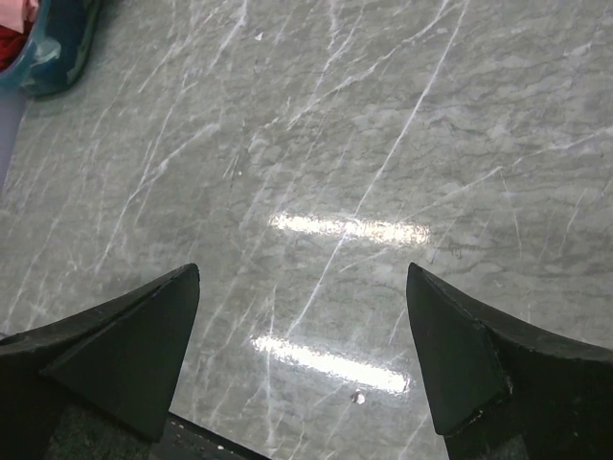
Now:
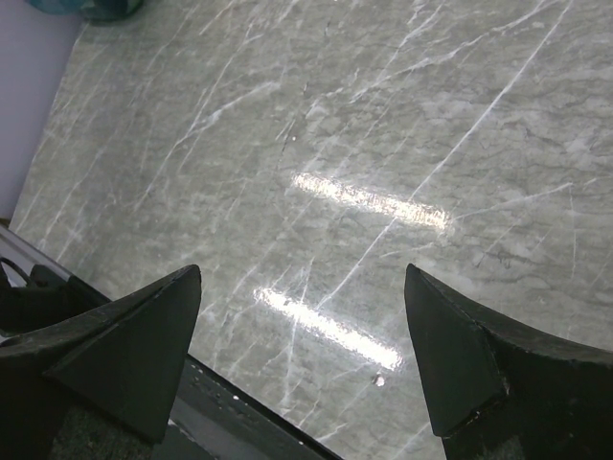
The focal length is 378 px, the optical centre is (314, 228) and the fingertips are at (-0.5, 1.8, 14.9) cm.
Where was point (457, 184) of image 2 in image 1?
[398, 187]
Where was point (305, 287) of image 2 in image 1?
[272, 317]
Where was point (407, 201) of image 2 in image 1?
[355, 212]
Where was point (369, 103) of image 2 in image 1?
[304, 126]
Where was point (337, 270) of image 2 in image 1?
[300, 293]
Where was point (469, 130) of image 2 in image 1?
[399, 135]
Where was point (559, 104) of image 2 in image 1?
[475, 97]
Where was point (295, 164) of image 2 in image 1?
[245, 197]
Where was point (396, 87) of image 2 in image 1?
[326, 108]
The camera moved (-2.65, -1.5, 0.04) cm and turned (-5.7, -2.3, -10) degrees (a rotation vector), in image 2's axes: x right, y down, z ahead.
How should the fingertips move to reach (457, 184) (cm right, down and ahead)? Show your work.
Match in image 1: (398, 187)
Lens distortion: small
Corrected for the turn = (398, 187) rotated by (5.7, 2.3, 10) degrees = (425, 165)
Shift in x = 425 − 457 = -32 px
Pixels from centre = 425 − 314 = 111 px
Depth = (focal length × move right − pixels from centre × move ahead) ÷ shift = (378 × (-2.65) − 111 × 0.04) ÷ (-32) = (-1001.7 − 4.44) ÷ (-32) = -1006.14 ÷ (-32) = 31.4 cm
Right of the camera = (x − centre x) × depth ÷ focal length = (457 − 314) × 31.4 ÷ 378 = 11.9 cm
Down from the camera = (y − centre y) × depth ÷ focal length = (184 − 228) × 31.4 ÷ 378 = -3.7 cm
From the fingertips = (right, down, depth) − fingertips = (11.9, -3.7, 31.4) − (-0.5, 1.8, 14.9) = (12.4, -5.5, 16.5) cm
If I closed now, would that point be between the fingertips? no
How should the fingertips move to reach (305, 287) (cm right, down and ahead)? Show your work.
Match in image 1: (272, 317)
Lens distortion: small
Corrected for the turn = (272, 317) rotated by (5.7, 2.3, 10) degrees = (277, 271)
Shift in x = 277 − 305 = -28 px
Pixels from centre = 277 − 314 = -37 px
Depth = (focal length × move right − pixels from centre × move ahead) ÷ shift = (378 × (-2.65) − (-37) × 0.04) ÷ (-28) = (-1001.7 − (-1.48)) ÷ (-28) = -1000.22 ÷ (-28) = 35.7 cm
Right of the camera = (x − centre x) × depth ÷ focal length = (305 − 314) × 35.7 ÷ 378 = -0.8 cm
Down from the camera = (y − centre y) × depth ÷ focal length = (287 − 228) × 35.7 ÷ 378 = 5.6 cm
From the fingertips = (right, down, depth) − fingertips = (-0.8, 5.6, 35.7) − (-0.5, 1.8, 14.9) = (-0.3, 3.8, 20.8) cm
If I closed now, would that point be between the fingertips? no
